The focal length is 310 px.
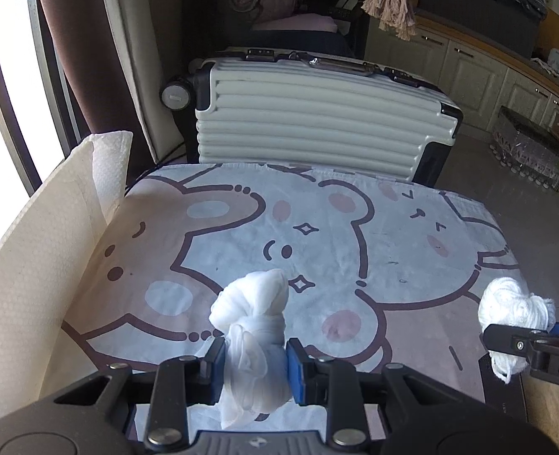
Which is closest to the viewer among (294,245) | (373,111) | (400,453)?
(400,453)

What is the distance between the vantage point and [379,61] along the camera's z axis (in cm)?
117.7

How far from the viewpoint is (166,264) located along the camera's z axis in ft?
1.28

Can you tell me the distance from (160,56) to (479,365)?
0.65 m

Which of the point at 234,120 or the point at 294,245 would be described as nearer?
the point at 294,245

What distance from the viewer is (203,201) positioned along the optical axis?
1.602 ft

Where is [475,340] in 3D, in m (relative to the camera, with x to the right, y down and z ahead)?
(0.267, 0.141, 0.334)

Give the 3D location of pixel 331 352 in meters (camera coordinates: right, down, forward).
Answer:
(0.059, 0.136, 0.316)

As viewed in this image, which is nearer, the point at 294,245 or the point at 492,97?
the point at 294,245

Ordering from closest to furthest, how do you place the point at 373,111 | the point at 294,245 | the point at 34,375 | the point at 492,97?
1. the point at 34,375
2. the point at 294,245
3. the point at 373,111
4. the point at 492,97

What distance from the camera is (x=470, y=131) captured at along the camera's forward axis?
51.85 inches

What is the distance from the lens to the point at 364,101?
1.568 ft

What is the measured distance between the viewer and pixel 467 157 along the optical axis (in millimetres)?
1167

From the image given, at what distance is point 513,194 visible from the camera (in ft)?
3.34

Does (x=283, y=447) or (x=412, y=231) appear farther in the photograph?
(x=412, y=231)

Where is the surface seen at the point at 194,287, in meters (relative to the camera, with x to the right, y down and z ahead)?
(-0.106, 0.073, 0.367)

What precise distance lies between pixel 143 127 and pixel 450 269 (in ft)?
1.83

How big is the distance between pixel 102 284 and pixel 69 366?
12.2 centimetres

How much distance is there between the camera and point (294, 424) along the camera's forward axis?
256 mm

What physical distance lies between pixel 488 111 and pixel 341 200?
133.1cm

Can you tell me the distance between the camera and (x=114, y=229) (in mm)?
438

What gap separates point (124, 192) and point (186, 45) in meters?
0.44

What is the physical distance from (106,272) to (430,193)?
574 mm
